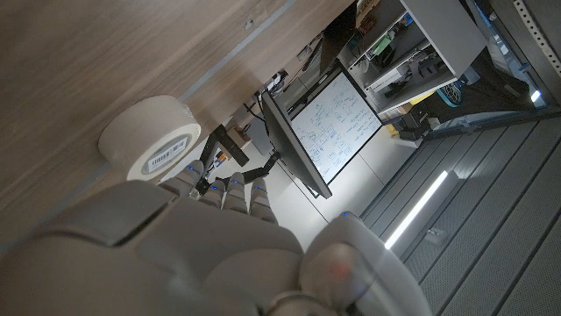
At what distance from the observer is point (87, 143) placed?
0.703 ft

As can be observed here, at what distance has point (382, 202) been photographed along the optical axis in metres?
2.327

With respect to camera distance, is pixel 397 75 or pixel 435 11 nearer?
pixel 435 11

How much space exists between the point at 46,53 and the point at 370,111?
93.05 inches

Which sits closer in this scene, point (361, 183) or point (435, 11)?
point (435, 11)

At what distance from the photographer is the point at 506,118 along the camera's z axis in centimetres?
177.7

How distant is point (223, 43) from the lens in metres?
0.263

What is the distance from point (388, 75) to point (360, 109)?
388mm

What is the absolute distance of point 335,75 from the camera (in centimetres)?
208.3

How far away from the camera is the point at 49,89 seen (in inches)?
5.67

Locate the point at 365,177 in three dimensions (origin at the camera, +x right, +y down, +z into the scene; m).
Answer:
(1.149, 0.179, 2.497)

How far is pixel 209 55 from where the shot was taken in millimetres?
262

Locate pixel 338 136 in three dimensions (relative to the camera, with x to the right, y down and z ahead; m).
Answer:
(0.668, -0.260, 2.085)

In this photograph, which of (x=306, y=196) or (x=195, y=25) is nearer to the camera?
(x=195, y=25)

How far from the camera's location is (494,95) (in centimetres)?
164.2

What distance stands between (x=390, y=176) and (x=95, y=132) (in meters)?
2.876

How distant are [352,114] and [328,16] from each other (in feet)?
5.640

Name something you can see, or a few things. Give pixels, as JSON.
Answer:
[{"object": "wide white ring", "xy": [150, 141]}]
